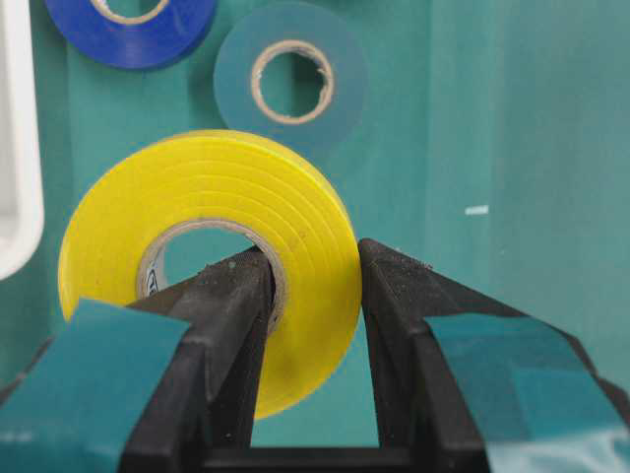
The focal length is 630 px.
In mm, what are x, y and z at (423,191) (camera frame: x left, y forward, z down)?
(-59, 309, -20)

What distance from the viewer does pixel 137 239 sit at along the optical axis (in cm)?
14.6

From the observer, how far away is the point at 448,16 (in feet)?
0.983

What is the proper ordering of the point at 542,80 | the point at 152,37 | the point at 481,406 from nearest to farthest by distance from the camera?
the point at 481,406, the point at 152,37, the point at 542,80

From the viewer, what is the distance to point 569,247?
31.8 cm

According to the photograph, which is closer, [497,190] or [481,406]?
[481,406]

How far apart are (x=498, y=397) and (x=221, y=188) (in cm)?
8.7

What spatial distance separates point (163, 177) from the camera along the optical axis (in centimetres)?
14.1

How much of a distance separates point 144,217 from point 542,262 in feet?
0.774

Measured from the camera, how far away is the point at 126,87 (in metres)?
0.294

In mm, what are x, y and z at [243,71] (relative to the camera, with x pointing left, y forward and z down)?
(27, 280, -72)

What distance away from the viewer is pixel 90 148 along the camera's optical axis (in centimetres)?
29.7

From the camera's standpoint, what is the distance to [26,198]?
0.878 feet

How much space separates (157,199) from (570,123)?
0.787 feet

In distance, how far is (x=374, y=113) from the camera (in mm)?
303

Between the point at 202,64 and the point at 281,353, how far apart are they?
7.18 inches

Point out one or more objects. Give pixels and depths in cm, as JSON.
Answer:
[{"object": "tape", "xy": [212, 251], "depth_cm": 30.5}]

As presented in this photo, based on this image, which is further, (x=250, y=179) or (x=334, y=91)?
(x=334, y=91)
